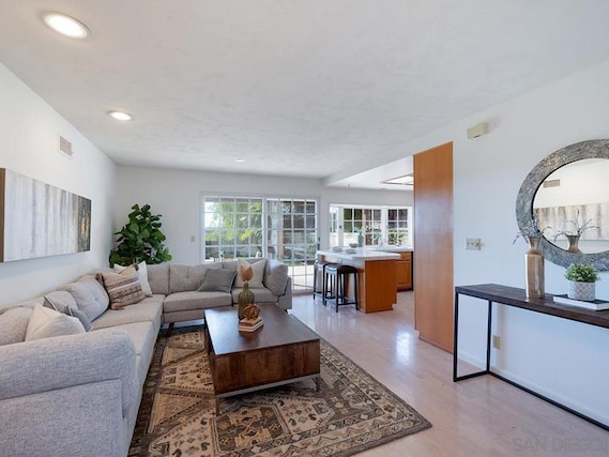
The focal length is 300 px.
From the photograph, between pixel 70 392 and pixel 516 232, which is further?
pixel 516 232

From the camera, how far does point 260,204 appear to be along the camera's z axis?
6.00 meters

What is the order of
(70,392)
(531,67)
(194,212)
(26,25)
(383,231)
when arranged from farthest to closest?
(383,231) → (194,212) → (531,67) → (26,25) → (70,392)

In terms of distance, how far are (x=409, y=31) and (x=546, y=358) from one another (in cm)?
253

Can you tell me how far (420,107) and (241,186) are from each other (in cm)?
380

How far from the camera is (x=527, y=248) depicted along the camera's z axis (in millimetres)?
2481

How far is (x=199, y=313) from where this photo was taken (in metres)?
3.86

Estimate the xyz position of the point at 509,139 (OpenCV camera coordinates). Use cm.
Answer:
(177, -76, 260)

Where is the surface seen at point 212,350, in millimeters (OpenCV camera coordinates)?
(-711, 945, 2364)

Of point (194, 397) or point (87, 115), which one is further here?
point (87, 115)

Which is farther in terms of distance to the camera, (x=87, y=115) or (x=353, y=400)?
(x=87, y=115)

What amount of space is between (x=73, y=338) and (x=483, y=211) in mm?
3161

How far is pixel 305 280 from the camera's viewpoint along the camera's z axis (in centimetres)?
630

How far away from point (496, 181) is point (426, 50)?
57.6 inches

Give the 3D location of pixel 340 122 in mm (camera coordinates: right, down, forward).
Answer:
(374, -1082, 3110)

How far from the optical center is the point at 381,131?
11.1 ft

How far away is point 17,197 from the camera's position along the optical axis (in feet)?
7.02

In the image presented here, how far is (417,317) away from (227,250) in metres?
3.58

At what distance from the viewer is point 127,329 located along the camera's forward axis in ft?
8.47

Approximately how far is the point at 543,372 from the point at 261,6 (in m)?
3.13

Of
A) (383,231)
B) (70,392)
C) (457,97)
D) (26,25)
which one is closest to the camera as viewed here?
(70,392)

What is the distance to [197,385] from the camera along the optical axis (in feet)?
8.25

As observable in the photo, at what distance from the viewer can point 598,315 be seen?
1749mm
